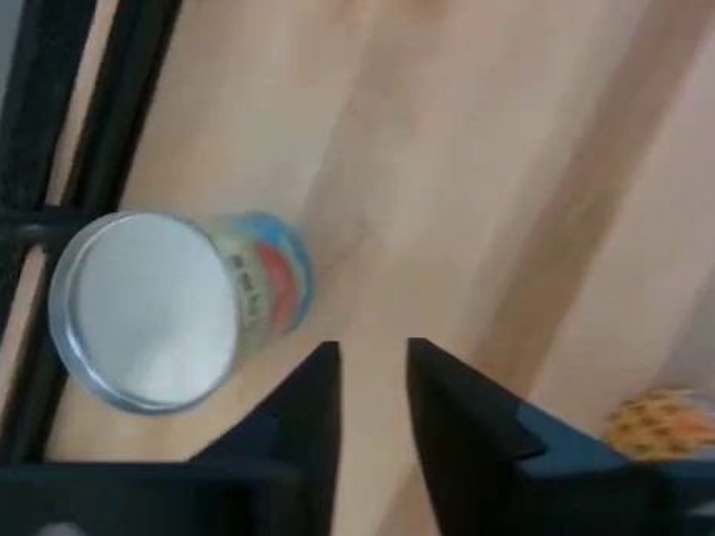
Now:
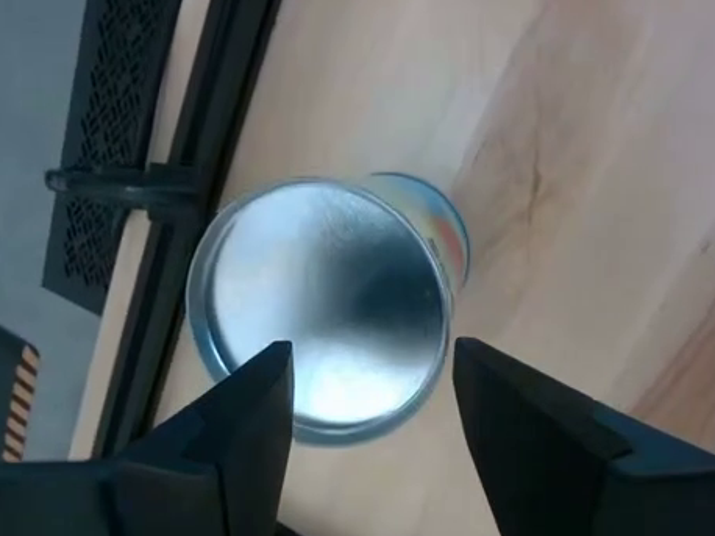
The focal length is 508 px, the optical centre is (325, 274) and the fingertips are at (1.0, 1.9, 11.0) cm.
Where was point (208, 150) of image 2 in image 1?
[96, 193]
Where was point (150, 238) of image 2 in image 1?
[43, 270]
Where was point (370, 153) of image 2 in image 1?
[235, 198]
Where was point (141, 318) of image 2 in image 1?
[32, 347]
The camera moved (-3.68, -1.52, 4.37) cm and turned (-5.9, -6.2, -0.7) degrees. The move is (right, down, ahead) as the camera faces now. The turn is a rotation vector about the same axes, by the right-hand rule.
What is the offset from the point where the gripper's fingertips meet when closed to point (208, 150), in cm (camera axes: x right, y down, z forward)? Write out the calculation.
Match in image 1: (96, 193)
Lens distortion: small
With the camera's turn undone = (96, 193) rotated by (5.9, 6.2, 0.7) degrees = (156, 140)
Shift in x = 156 - 208 = -52 px
Pixels from centre = 156 - 325 = -169 px
Depth = (focal length * move right - pixels from centre * move ahead) / shift = (508 * (-3.68) - (-169) * 4.37) / (-52) = (-1869.44 - (-738.53)) / (-52) = -1130.91 / (-52) = 21.7 cm
Right of the camera = (x - centre x) * depth / focal length = (208 - 325) * 21.7 / 508 = -5.0 cm
Down from the camera = (y - centre y) * depth / focal length = (150 - 274) * 21.7 / 508 = -5.3 cm
From the fingertips = (right, down, depth) - fingertips = (-5.0, -5.3, 21.7) - (1.0, 1.9, 11.0) = (-6.0, -7.2, 10.7) cm
Between the fingers? no
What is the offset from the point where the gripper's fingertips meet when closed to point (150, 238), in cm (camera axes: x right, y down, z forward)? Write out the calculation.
Match in image 1: (43, 270)
Lens distortion: small
With the camera's turn undone = (43, 270) rotated by (5.9, 6.2, 0.7) degrees = (110, 216)
Shift in x = 110 - 150 = -40 px
Pixels from centre = 110 - 325 = -215 px
Depth = (focal length * move right - pixels from centre * move ahead) / shift = (508 * (-3.68) - (-215) * 4.37) / (-40) = (-1869.44 - (-939.55)) / (-40) = -929.89 / (-40) = 23.2 cm
Right of the camera = (x - centre x) * depth / focal length = (150 - 325) * 23.2 / 508 = -8.0 cm
Down from the camera = (y - centre y) * depth / focal length = (238 - 274) * 23.2 / 508 = -1.6 cm
From the fingertips = (right, down, depth) - fingertips = (-8.0, -1.6, 23.2) - (1.0, 1.9, 11.0) = (-9.0, -3.5, 12.2) cm
Between the fingers? no
